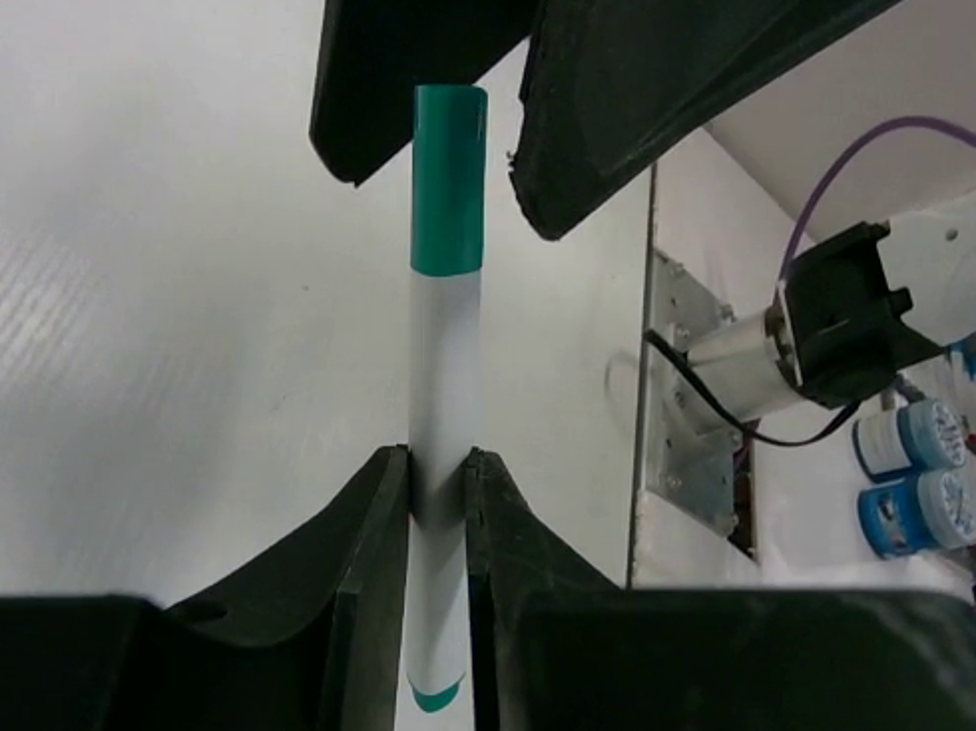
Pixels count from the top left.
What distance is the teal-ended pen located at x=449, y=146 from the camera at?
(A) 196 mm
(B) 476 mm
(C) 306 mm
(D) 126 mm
D
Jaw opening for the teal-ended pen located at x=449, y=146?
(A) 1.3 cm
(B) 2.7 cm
A
